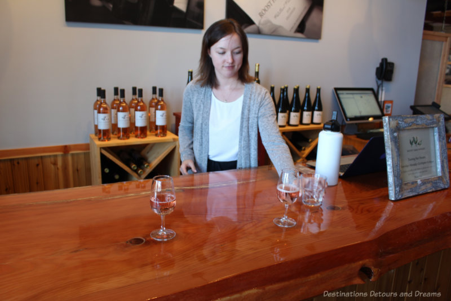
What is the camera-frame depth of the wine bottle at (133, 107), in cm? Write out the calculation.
Edge pixels: (134, 86), (130, 133)
True size across the line of sight ≈ 35.3 cm
Apparent size = √((134 − 130)² + (133 − 86)²) = 47 px
Focal length ≈ 340 px
Depth = focal length × true size ÷ apparent size = 340 × 35.3 ÷ 47 = 255.4 cm
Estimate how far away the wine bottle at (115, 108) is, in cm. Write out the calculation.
Edge pixels: (116, 86), (112, 134)
True size across the line of sight ≈ 34.5 cm
Apparent size = √((116 − 112)² + (134 − 86)²) = 48 px
Depth = focal length × true size ÷ apparent size = 340 × 34.5 ÷ 48 = 244.4 cm
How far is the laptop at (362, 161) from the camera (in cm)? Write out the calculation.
Edge pixels: (339, 167), (386, 167)
True size across the line of sight ≈ 20.1 cm
Apparent size = 386 − 339 = 47 px
Depth = focal length × true size ÷ apparent size = 340 × 20.1 ÷ 47 = 145.4 cm
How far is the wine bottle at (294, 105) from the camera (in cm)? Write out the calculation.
Edge pixels: (297, 85), (294, 126)
True size across the line of sight ≈ 38.5 cm
Apparent size = √((297 − 294)² + (126 − 85)²) = 41 px
Depth = focal length × true size ÷ apparent size = 340 × 38.5 ÷ 41 = 319.3 cm
